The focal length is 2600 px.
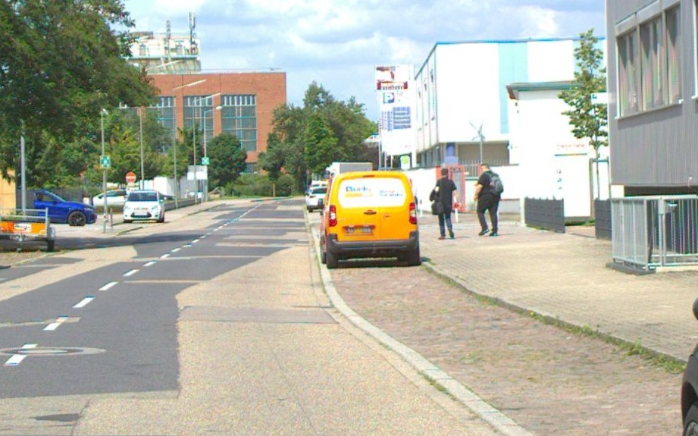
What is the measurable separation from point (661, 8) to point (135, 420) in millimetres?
30875

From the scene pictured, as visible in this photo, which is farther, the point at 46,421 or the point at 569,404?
the point at 569,404

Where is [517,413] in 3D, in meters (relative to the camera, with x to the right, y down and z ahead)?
(1.19, 1.37, 18.46)

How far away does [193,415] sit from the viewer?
17561 mm

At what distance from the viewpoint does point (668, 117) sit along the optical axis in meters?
46.1

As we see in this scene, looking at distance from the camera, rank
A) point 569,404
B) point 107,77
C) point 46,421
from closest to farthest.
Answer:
point 46,421 → point 569,404 → point 107,77

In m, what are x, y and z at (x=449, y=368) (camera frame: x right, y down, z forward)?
(0.86, 1.28, 22.30)

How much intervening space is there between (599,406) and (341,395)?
2.10 metres

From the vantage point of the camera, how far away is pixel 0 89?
72.0 meters

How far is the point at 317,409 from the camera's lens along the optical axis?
18435 mm

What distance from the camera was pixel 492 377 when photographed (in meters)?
21.3

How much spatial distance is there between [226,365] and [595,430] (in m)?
6.19

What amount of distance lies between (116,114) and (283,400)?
61277 mm

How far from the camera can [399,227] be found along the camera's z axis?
49.7 meters

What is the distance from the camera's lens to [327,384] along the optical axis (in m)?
20.7

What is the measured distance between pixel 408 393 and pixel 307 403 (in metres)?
1.41

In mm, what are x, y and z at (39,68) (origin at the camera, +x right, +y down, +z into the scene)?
(-8553, -4102, 71383)

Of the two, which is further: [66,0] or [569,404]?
[66,0]

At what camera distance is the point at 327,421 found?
17.6 meters

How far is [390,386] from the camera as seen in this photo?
20.6 meters

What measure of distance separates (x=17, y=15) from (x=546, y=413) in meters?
53.8

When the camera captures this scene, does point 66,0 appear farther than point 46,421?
Yes

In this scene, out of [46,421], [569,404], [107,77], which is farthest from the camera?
[107,77]
